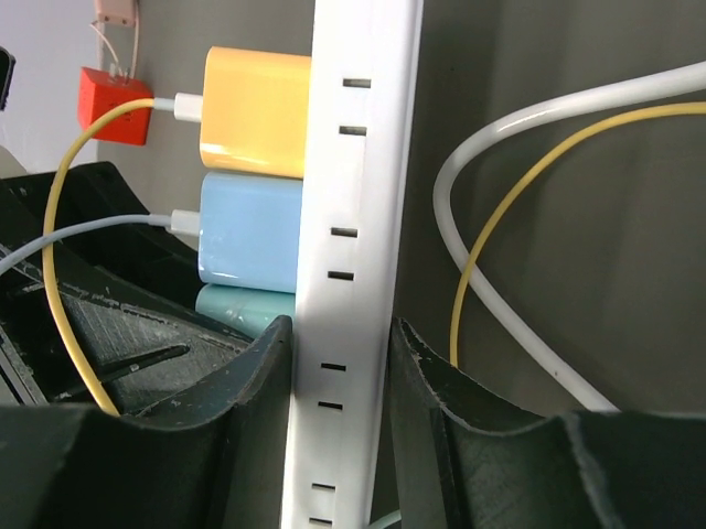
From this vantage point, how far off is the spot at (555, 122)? approximately 0.150 metres
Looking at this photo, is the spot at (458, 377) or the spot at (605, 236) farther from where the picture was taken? the spot at (605, 236)
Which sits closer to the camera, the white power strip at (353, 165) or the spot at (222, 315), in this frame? the white power strip at (353, 165)
